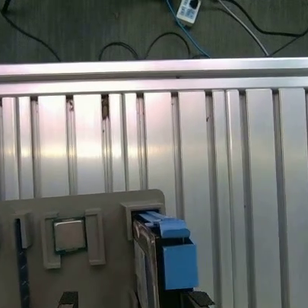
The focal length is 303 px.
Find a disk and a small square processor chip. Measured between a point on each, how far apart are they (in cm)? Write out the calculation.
Disk: pixel (147, 258), depth ~ 21.2 cm
Small square processor chip: pixel (69, 234), depth ~ 32.0 cm
Difference across the image ~ 7.0 cm
Depth difference = 32.0 - 21.2 = 10.8 cm
Total distance = sqrt(difference across the image**2 + depth difference**2) = sqrt(7.0**2 + 10.8**2) = 12.9 cm
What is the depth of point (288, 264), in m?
0.348
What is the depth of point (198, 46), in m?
1.213
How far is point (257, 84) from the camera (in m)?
0.350
